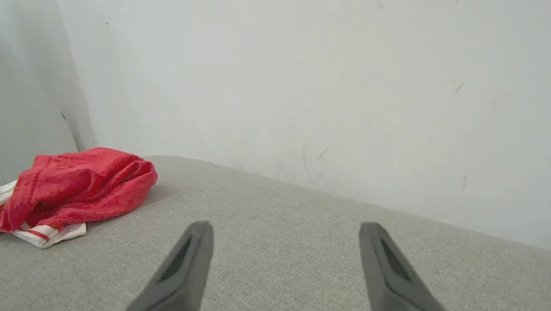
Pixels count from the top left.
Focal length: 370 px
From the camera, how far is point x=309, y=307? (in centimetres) 25.8
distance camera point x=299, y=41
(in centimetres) 59.7
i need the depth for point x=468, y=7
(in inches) 17.3
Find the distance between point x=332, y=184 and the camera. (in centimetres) 64.4
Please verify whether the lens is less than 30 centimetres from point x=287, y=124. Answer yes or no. no
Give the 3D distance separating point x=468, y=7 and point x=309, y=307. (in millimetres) 395
